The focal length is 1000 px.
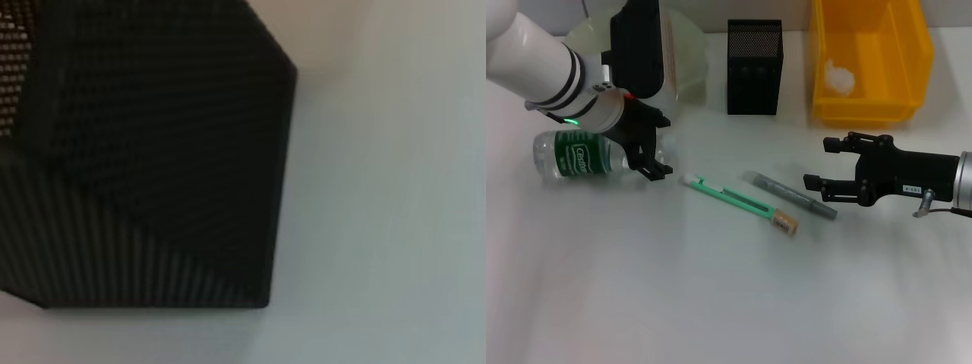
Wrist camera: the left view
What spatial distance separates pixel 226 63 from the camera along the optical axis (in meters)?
0.243

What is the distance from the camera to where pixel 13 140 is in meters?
0.173

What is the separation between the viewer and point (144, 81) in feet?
0.680

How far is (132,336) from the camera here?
0.905 ft

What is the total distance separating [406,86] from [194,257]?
0.083m

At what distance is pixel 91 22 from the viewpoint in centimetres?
19.0

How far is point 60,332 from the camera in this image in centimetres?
28.6

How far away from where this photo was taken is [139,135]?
0.671ft

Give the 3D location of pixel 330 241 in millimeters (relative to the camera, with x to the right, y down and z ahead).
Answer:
(23, 16, 262)

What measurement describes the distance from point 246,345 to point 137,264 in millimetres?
44

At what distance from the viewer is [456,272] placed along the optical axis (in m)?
0.245

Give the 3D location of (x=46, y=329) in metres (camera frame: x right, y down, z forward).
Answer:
(-0.055, 0.042, 0.288)

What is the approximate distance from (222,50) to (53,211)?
6.3 cm

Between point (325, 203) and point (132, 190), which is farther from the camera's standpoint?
point (325, 203)

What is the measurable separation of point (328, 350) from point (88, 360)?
70 millimetres

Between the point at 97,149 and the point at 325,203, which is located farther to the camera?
the point at 325,203

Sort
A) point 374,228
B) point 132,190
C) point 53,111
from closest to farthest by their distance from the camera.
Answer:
point 53,111 < point 132,190 < point 374,228

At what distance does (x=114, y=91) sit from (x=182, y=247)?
1.62 inches

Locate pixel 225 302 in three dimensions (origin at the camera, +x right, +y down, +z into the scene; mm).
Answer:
(-5, 31, 259)

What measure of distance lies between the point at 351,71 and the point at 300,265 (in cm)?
5.8

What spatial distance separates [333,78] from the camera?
28.2 cm

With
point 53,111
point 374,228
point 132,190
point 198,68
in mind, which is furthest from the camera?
point 374,228

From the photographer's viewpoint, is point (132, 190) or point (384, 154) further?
point (384, 154)
